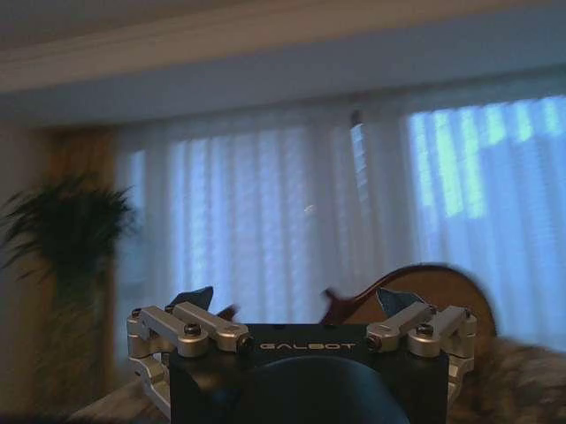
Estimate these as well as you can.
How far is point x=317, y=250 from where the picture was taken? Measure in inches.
97.5 inches.
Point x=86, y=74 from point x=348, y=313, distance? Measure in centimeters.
199.8 centimeters.
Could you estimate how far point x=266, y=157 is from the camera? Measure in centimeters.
265.1 centimeters.
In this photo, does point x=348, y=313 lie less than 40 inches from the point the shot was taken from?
No.
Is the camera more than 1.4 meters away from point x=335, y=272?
Yes.
